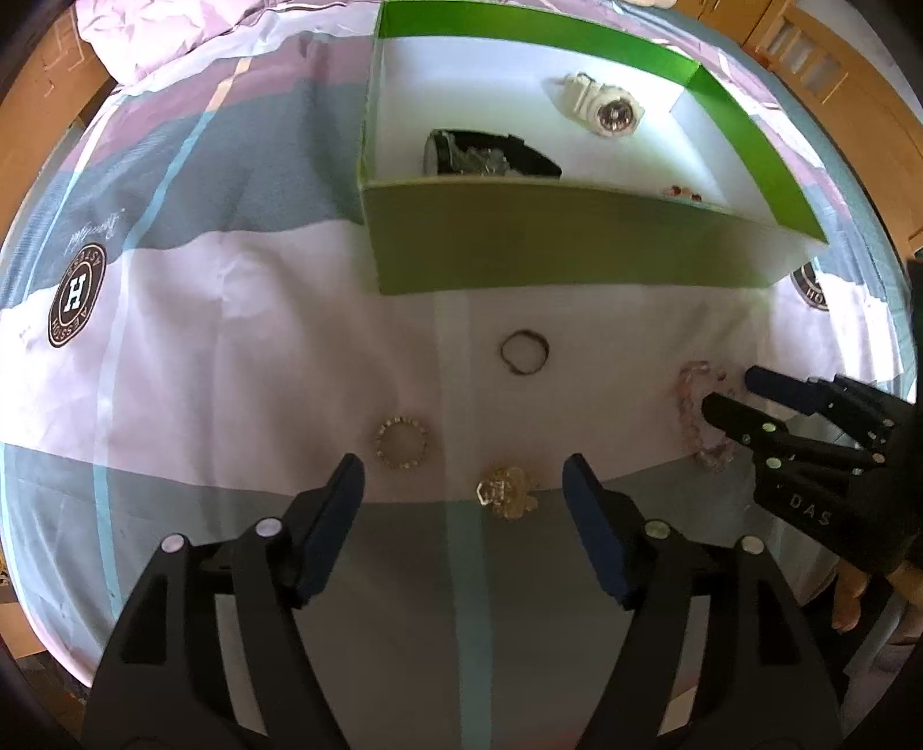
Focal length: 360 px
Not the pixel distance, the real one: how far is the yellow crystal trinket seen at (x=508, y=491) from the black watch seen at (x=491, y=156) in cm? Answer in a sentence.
The 3D distance between the yellow crystal trinket and the black watch seen at (x=491, y=156) comes to 17.2cm.

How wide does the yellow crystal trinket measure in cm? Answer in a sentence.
Edge to edge, the yellow crystal trinket spans 2.2cm.

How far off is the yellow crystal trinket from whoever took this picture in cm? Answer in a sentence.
Seen from the camera, the yellow crystal trinket lies at a depth of 13.0cm.

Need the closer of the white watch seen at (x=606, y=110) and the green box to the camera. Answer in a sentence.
Out of the white watch seen at (x=606, y=110) and the green box, closest to the camera is the green box.

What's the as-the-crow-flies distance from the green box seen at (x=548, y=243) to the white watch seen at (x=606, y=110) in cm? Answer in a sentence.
Measured point to point, the green box and the white watch seen at (x=606, y=110) are 15.9cm apart.

